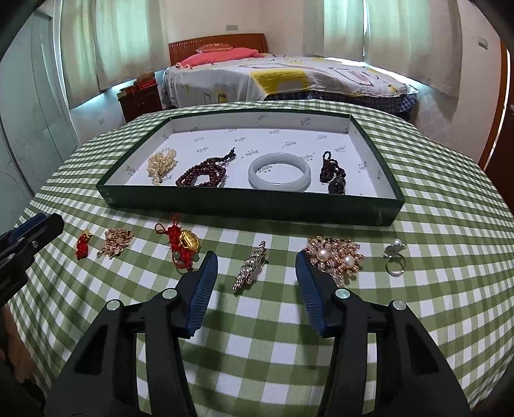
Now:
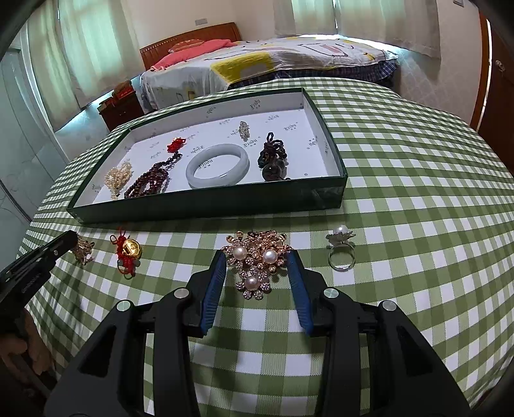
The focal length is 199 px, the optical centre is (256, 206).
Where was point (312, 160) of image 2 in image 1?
[364, 182]
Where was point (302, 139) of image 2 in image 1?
[353, 162]
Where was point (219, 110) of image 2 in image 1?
[270, 119]
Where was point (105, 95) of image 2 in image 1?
[127, 82]
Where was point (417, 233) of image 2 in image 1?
[442, 252]
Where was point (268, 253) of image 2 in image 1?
[347, 258]
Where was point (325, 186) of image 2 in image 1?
[387, 207]
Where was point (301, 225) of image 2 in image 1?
[361, 236]
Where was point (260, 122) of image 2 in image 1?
[310, 139]
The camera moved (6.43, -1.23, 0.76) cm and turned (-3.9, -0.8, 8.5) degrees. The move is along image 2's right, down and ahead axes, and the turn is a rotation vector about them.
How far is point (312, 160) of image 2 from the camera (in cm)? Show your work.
In image 1: (364, 182)
Lens distortion: too large to triangulate
Depth by eye ≈ 19.4 cm
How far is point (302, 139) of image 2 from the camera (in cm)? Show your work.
In image 1: (353, 162)
Lens distortion: too large to triangulate
Depth by eye ≈ 22.2 cm
